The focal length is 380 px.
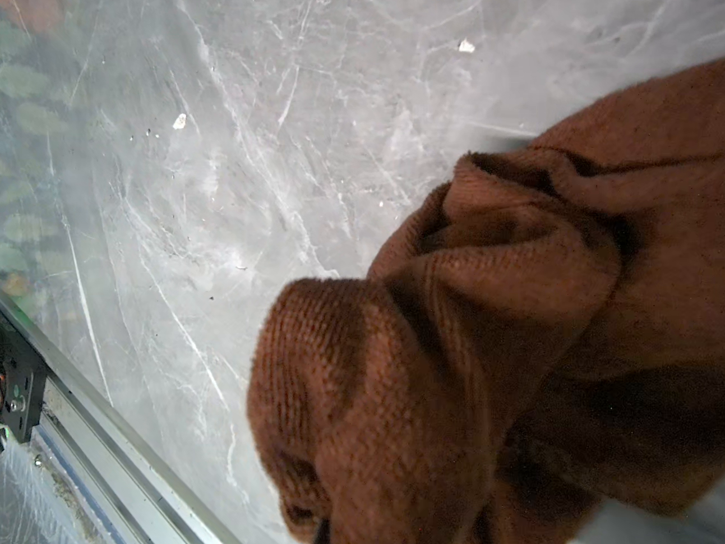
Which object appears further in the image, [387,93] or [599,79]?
[387,93]

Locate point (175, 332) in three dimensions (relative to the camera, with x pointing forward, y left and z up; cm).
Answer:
(22.7, 11.4, -3.4)

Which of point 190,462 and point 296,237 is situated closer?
point 296,237

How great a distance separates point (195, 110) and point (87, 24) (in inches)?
7.04

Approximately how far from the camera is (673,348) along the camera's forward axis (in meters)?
0.09

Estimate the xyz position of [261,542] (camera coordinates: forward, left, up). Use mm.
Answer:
(187, 51, -126)

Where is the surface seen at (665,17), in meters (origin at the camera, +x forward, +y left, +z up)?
(0.106, -0.083, 0.066)

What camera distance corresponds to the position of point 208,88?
21.3cm

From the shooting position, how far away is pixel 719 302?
0.284 feet

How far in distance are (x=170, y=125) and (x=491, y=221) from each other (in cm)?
21.4

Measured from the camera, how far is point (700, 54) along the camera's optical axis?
4.03 inches

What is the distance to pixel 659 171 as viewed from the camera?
93mm

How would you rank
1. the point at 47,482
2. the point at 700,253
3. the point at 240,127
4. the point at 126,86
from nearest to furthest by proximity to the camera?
the point at 700,253, the point at 240,127, the point at 126,86, the point at 47,482

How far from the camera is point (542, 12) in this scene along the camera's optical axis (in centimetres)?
12.2

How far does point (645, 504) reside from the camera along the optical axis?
97 millimetres

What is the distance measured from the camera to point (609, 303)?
0.316ft

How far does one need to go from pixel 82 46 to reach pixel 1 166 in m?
0.22

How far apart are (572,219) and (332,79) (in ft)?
0.38

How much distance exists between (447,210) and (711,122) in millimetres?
64

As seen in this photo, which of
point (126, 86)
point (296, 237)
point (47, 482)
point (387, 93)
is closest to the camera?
point (387, 93)

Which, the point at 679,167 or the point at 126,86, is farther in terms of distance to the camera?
the point at 126,86

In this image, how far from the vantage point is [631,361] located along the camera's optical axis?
97mm

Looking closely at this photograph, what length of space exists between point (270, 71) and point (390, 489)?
18.5 centimetres
